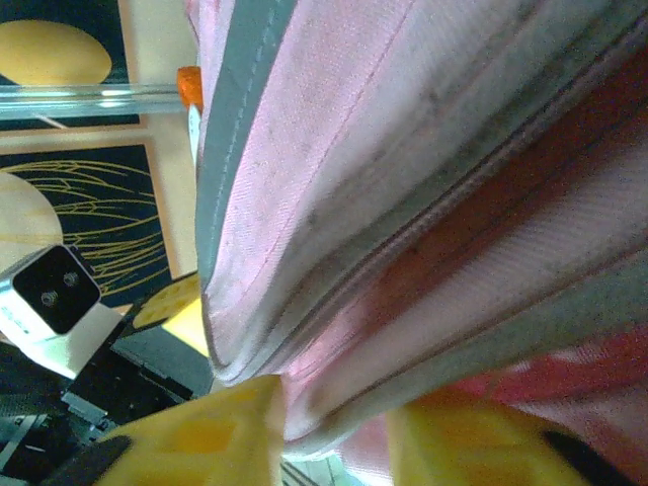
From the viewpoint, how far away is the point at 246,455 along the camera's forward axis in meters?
0.060

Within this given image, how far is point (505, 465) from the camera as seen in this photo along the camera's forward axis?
2.27 inches

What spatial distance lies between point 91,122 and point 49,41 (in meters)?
0.158

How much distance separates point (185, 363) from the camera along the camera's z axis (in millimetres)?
214

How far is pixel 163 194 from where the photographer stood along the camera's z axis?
771 mm

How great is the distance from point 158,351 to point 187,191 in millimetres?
626

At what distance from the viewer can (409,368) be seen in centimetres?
7.6

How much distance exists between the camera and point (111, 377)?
219 mm

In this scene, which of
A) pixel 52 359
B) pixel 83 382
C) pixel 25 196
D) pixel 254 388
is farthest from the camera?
pixel 25 196

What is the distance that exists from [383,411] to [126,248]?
2.430ft

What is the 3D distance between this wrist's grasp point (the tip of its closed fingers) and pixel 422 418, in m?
0.029

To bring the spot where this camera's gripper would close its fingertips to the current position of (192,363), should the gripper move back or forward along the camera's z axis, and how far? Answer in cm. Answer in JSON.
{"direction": "forward", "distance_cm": 12.0}

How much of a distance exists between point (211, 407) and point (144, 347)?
15.7 centimetres

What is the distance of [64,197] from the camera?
71.0 centimetres

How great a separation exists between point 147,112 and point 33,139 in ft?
0.670

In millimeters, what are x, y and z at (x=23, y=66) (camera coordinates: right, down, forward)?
(-502, -303, 663)

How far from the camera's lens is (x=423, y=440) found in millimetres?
63

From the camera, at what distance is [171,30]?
67.1cm

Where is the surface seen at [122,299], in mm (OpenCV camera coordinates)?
(-354, 91, 697)

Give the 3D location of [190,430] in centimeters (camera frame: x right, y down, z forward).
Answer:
(-2.4, 3.3, 7.2)

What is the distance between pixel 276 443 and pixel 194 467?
1.15 inches

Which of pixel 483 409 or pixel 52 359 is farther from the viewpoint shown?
pixel 52 359

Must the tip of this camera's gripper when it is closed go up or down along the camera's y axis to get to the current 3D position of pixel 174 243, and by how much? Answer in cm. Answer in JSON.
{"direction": "up", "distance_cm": 4.1}

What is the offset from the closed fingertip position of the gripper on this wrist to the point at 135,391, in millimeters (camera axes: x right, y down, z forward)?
(-109, 47, 131)

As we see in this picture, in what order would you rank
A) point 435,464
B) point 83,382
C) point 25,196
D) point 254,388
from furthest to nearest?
1. point 25,196
2. point 83,382
3. point 254,388
4. point 435,464

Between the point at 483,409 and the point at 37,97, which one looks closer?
the point at 483,409

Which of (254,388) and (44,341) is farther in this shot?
(44,341)
